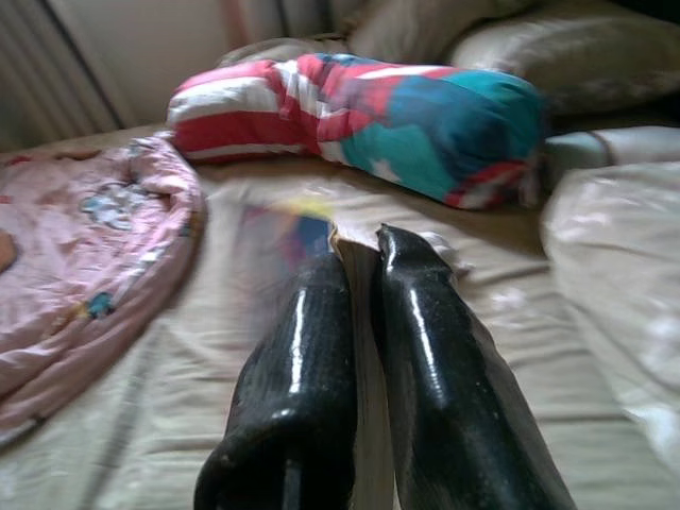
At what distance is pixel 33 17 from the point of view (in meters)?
1.184

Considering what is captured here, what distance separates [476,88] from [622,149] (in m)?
0.266

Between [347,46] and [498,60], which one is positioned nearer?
[498,60]

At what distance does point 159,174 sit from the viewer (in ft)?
2.994

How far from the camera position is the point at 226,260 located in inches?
28.66

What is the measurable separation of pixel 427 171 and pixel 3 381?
0.651m

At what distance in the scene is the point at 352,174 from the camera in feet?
2.789

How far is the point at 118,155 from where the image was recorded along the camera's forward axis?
1021 millimetres

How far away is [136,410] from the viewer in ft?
1.726

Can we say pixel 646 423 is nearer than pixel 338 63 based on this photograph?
Yes

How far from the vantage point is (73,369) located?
56.6 centimetres

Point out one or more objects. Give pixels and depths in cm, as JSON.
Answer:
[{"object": "colourful book", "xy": [277, 240], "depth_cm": 74.2}]

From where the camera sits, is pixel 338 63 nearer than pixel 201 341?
No

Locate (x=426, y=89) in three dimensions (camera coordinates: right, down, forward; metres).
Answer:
(0.138, -0.252, 0.649)

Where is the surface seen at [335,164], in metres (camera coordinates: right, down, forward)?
(-0.004, -0.188, 0.894)

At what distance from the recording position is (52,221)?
90.7 centimetres

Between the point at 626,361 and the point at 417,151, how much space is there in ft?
1.296

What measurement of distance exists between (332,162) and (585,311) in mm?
584
